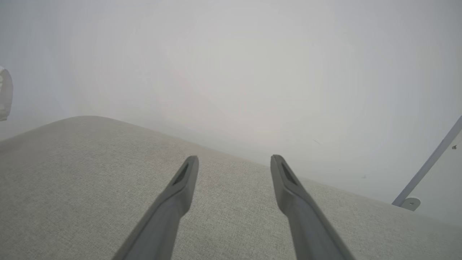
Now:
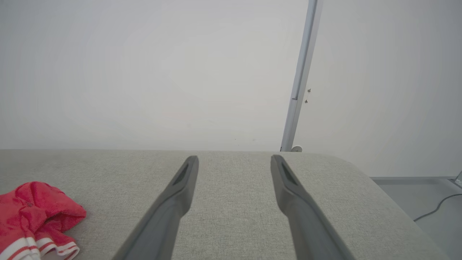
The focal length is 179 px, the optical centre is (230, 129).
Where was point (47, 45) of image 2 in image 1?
[173, 30]
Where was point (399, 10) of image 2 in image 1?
out of view
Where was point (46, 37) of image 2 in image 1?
[175, 21]
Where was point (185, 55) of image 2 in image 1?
[314, 59]
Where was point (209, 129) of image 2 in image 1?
[311, 149]
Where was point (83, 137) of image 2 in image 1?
[182, 123]
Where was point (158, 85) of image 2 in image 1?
[269, 88]
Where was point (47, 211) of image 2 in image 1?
hidden
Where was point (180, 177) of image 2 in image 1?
on the gripper
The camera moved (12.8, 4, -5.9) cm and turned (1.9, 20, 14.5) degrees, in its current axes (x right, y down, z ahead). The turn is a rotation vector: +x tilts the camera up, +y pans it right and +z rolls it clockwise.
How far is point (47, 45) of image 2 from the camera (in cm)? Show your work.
In image 1: (173, 30)
Lens distortion: too large to triangulate
Depth: about 46.2 cm
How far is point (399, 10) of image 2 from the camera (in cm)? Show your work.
In image 1: out of view, so can't triangulate
Depth: about 53.5 cm
